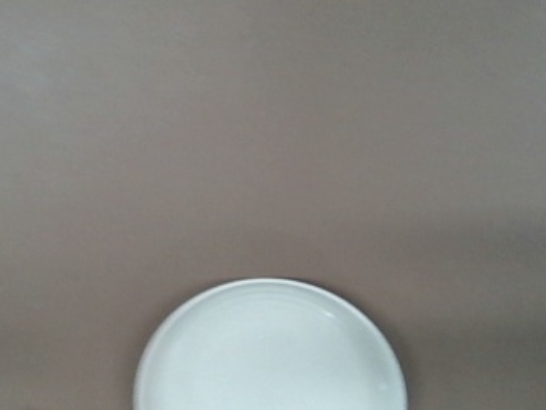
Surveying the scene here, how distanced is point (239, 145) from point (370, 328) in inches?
6.36

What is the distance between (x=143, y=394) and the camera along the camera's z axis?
48.2 cm

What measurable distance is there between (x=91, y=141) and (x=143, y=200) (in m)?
0.06

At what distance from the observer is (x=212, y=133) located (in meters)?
0.48

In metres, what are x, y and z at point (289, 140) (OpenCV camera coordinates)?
(0.011, -0.046, 0.480)

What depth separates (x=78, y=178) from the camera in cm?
48.6

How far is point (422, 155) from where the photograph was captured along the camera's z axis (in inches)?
18.92

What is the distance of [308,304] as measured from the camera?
48.2cm

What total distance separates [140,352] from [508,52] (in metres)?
0.34

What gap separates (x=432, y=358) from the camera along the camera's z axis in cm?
49.8

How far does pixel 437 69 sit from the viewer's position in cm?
47.3

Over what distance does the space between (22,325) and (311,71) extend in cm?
29.9

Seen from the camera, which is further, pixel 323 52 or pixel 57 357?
pixel 57 357

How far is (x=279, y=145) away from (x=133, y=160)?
10.9cm

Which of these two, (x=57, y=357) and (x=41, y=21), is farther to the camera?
(x=57, y=357)

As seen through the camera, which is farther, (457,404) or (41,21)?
(457,404)

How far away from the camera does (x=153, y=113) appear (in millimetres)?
479

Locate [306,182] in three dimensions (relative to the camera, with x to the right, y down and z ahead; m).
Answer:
(0.023, -0.016, 0.484)

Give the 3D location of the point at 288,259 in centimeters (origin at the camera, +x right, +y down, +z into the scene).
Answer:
(1.0, 4.1, 49.1)

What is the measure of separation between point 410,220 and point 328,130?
3.49 inches

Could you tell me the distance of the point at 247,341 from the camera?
49.3 cm
